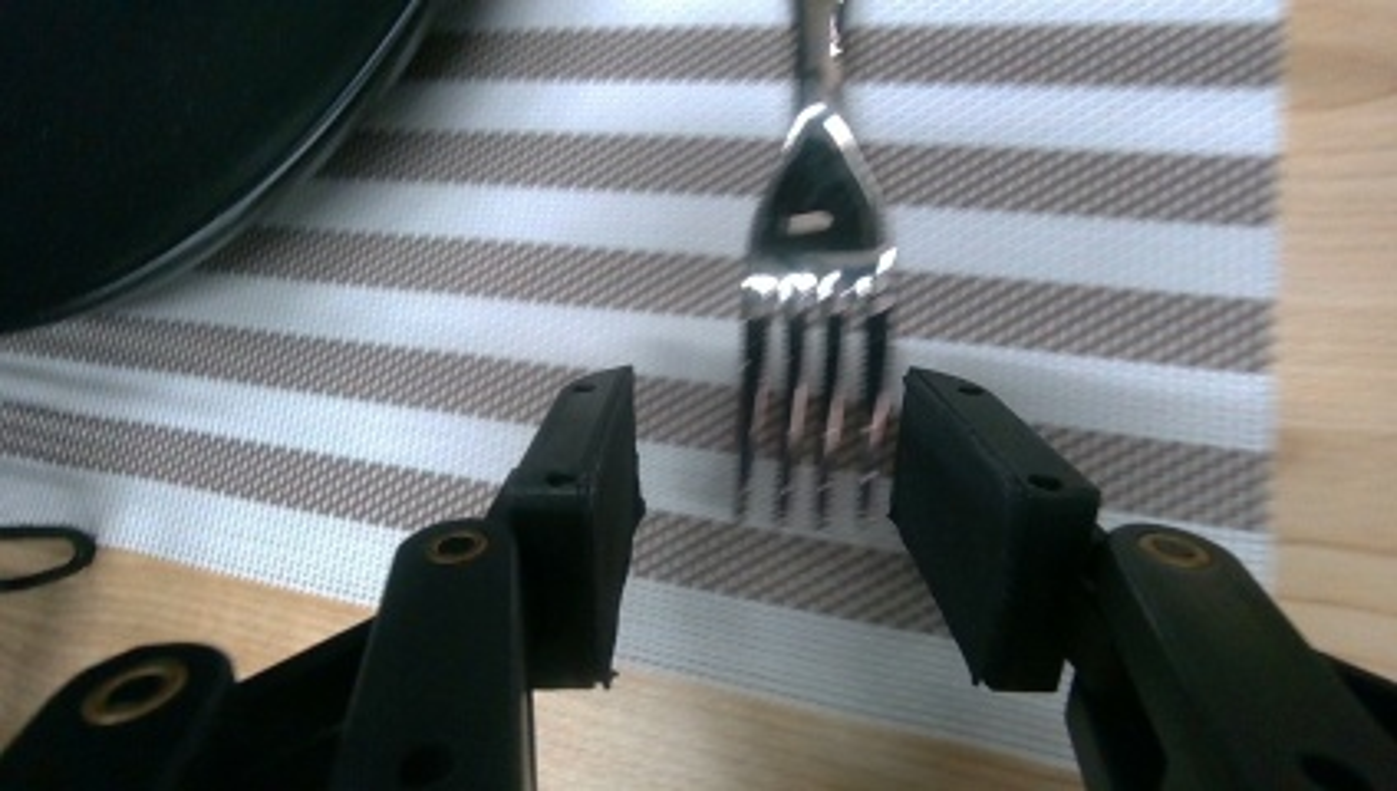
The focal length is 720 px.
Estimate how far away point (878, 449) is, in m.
0.114
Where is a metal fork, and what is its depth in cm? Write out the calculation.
Location: (822, 252)
Endpoints: (750, 256), (892, 262)
Size in the image = √((892 − 750)² + (262 − 256)²) = 142 px
True size ≈ 2.4 cm
Depth = focal length × true size / size in the image = 720 × 2.4 / 142 = 12.2 cm
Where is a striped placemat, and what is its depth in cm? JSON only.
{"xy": [255, 420], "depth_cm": 14.5}
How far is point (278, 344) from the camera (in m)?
0.146
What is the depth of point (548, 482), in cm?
7.2
